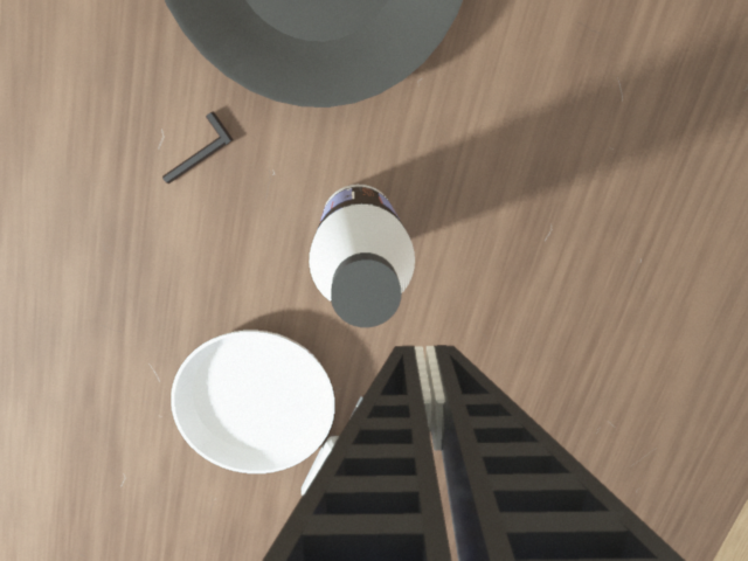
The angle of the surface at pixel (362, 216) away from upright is 23°.
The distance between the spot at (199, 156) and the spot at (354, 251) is 186 mm.
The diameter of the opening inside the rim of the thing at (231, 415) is 126 mm.
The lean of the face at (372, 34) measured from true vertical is 68°.
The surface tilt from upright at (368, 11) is 90°.
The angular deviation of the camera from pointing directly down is 17°.
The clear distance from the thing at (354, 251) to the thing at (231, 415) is 78 mm.
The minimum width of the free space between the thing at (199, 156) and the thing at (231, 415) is 119 mm.
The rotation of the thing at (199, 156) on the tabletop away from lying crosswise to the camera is 32°.
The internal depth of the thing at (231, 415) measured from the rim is 15 mm.
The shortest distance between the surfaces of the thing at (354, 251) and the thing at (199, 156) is 79 mm.
